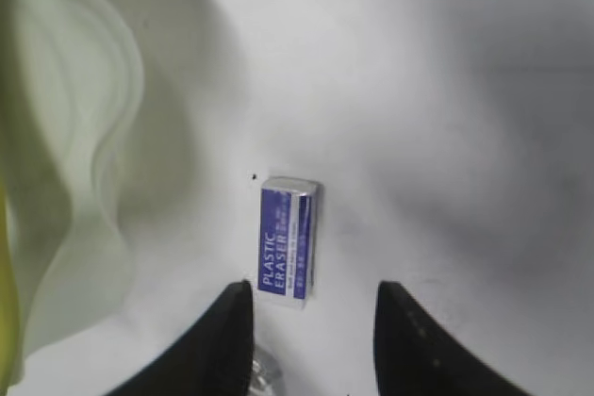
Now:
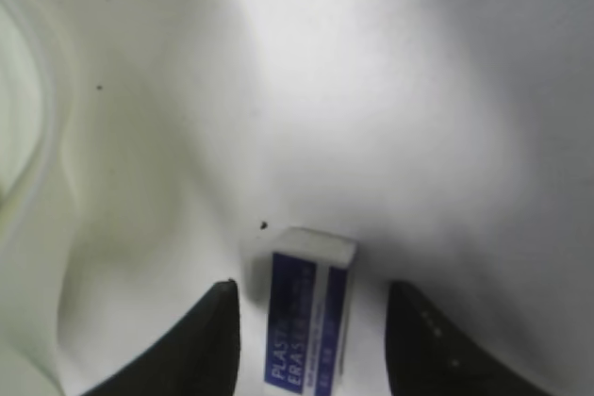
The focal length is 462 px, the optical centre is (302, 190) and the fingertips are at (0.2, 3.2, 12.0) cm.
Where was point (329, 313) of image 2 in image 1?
[301, 229]
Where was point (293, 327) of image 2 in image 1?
[277, 243]
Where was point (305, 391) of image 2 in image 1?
[287, 292]
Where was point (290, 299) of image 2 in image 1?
[274, 222]
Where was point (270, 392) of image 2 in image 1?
[262, 297]
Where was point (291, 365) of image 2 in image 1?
[277, 272]
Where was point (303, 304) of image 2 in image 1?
[283, 224]
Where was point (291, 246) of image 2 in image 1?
[273, 184]
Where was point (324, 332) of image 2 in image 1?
[298, 244]
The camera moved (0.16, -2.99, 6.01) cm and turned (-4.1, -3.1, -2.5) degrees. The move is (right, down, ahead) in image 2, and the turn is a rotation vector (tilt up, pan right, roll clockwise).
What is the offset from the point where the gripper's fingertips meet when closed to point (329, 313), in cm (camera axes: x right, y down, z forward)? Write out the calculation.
In image 1: (301, 229)
Lens distortion: small
With the camera's turn undone = (301, 229) rotated by (4.1, 3.1, 2.5) degrees = (325, 196)
Parallax in y = 196 − 313 = -117 px
Pixels from centre = 196 − 190 = 6 px
Depth = (focal length × move down − pixels from centre × move ahead) ÷ parallax = (462 × (-2.99) − 6 × 6.01) ÷ (-117) = (-1381.38 − 36.06) ÷ (-117) = -1417.44 ÷ (-117) = 12.1 cm
Right of the camera = (x − centre x) × depth ÷ focal length = (329 − 302) × 12.1 ÷ 462 = 0.7 cm
Down from the camera = (y − centre y) × depth ÷ focal length = (313 − 190) × 12.1 ÷ 462 = 3.2 cm
From the fingertips = (right, down, depth) − fingertips = (0.7, 3.2, 12.1) − (0.2, 3.2, 12.0) = (0.5, 0.0, 0.1) cm
Between the fingers? yes
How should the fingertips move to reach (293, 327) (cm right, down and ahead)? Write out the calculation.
In image 1: (277, 243)
Lens distortion: small
With the camera's turn undone = (277, 243) rotated by (4.1, 3.1, 2.5) degrees = (301, 209)
Parallax in y = 209 − 327 = -118 px
Pixels from centre = 209 − 190 = 19 px
Depth = (focal length × move down − pixels from centre × move ahead) ÷ parallax = (462 × (-2.99) − 19 × 6.01) ÷ (-118) = (-1381.38 − 114.19) ÷ (-118) = -1495.57 ÷ (-118) = 12.7 cm
Right of the camera = (x − centre x) × depth ÷ focal length = (293 − 302) × 12.7 ÷ 462 = -0.2 cm
Down from the camera = (y − centre y) × depth ÷ focal length = (327 − 190) × 12.7 ÷ 462 = 3.8 cm
From the fingertips = (right, down, depth) − fingertips = (-0.2, 3.8, 12.7) − (0.2, 3.2, 12.0) = (-0.4, 0.6, 0.7) cm
Between the fingers? yes
